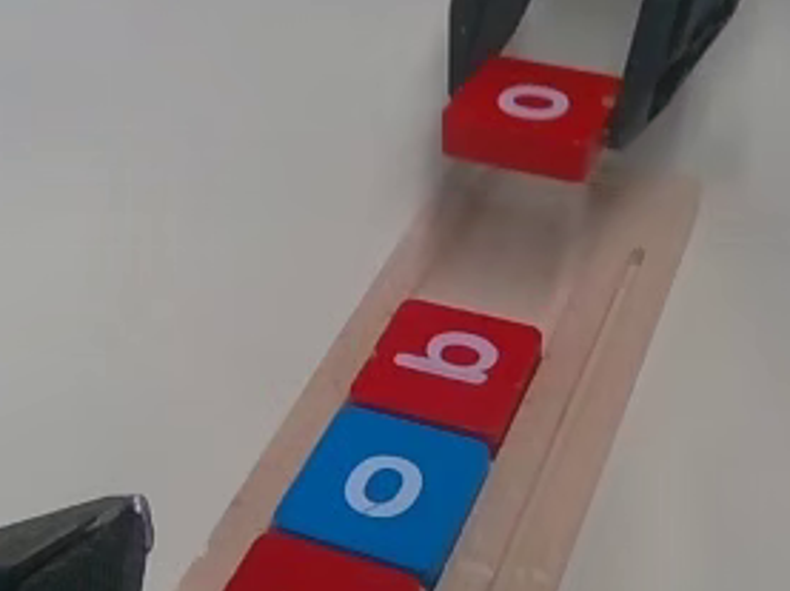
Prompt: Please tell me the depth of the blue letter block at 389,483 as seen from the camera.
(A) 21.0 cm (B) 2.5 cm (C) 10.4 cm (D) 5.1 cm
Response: (A)

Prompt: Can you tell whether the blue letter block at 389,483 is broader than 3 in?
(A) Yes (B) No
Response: (B)

